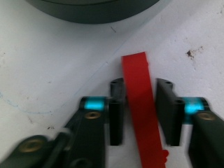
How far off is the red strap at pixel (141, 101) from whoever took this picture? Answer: 8.9 cm
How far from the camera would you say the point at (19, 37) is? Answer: 11.5 cm
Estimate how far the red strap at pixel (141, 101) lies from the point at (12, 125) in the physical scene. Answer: 9.7 cm
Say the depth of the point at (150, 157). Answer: 9.1 cm
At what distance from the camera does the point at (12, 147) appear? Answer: 11.9 cm
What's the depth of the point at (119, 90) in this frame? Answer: 8.0 cm
